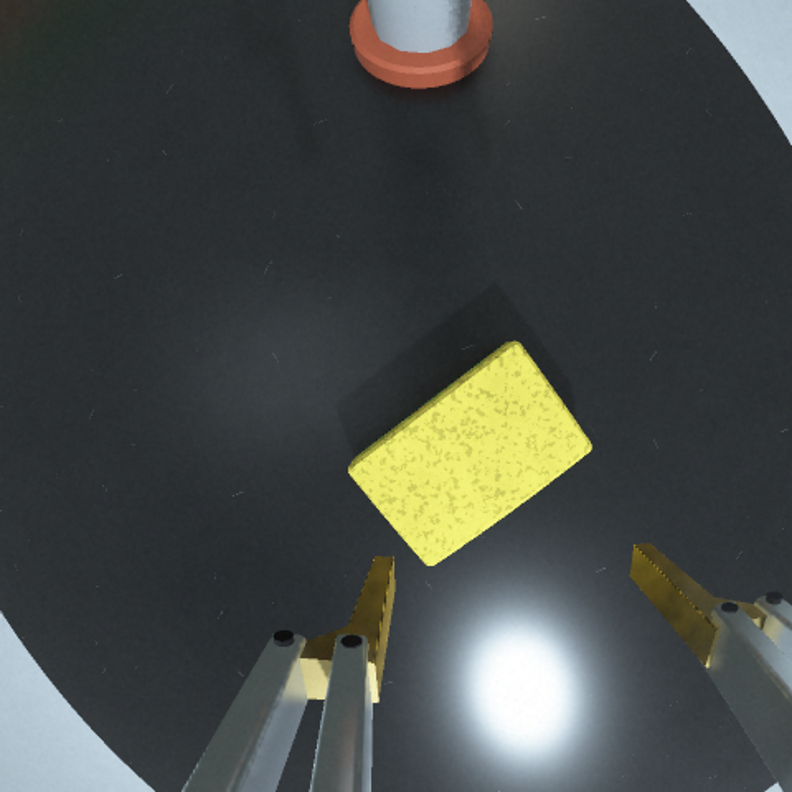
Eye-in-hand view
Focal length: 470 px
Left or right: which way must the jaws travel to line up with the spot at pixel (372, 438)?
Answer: Left.
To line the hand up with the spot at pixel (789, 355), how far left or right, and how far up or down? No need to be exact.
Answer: Move the gripper 226 millimeters to the right and 70 millimeters up.
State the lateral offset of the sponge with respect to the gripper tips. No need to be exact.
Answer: Roughly 7 millimeters to the left.
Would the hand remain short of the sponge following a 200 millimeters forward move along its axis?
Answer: No.
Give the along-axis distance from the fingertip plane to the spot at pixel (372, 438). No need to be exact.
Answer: That'd be 132 millimeters.
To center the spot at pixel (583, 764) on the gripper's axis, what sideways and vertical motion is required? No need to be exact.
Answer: Slide 101 millimeters to the right and 277 millimeters down.
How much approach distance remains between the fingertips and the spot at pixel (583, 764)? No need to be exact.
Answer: Roughly 131 millimeters ahead of the tips.
